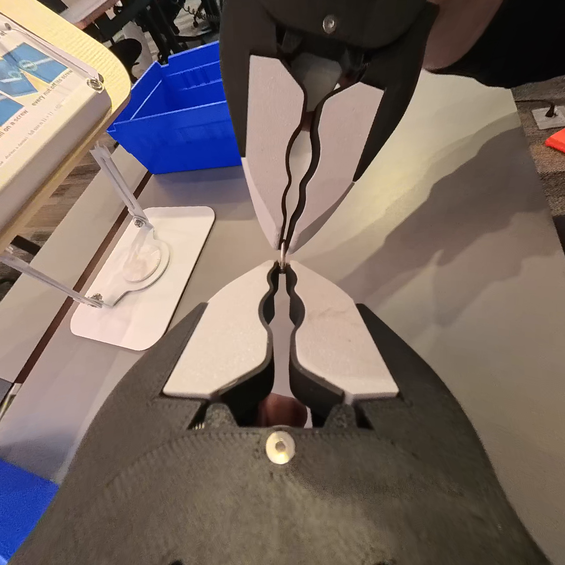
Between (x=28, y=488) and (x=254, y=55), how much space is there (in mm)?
377

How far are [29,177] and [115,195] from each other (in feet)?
1.087

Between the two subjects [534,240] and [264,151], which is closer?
[264,151]

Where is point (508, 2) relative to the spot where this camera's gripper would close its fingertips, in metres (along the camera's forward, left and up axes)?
(0.015, -0.151, 0.177)

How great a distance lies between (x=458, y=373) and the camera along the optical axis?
0.635 feet

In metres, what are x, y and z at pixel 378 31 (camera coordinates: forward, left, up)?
(0.099, -0.040, 0.105)

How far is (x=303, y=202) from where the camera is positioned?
134 mm

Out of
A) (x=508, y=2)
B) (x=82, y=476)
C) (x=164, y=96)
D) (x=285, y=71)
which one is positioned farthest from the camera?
(x=164, y=96)

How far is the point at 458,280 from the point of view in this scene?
226 millimetres

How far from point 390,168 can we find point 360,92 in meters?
0.238

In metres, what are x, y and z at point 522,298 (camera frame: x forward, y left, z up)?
(0.206, -0.208, -0.014)

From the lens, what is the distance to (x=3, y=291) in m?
1.592

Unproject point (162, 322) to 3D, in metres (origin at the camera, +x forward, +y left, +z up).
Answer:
(0.293, 0.148, -0.049)

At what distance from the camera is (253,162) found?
0.403 ft

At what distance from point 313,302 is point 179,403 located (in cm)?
5.7

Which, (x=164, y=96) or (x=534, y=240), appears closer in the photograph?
(x=534, y=240)

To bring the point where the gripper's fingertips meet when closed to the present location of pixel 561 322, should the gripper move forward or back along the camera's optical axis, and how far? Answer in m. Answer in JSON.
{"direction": "forward", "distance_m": 0.048}

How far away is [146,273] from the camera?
1.078 feet

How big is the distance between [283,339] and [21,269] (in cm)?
24.7

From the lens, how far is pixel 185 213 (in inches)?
14.92

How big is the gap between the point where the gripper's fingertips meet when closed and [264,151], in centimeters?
6.1

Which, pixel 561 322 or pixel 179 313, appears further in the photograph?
pixel 179 313

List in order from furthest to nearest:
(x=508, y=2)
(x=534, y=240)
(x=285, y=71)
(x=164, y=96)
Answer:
(x=164, y=96) > (x=534, y=240) > (x=508, y=2) > (x=285, y=71)

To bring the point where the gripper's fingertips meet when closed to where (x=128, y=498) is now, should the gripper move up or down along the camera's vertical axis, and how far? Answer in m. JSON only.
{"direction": "down", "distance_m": 0.049}

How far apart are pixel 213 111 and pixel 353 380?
0.377 metres

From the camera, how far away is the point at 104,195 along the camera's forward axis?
48.5 cm

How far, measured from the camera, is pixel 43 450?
0.260m
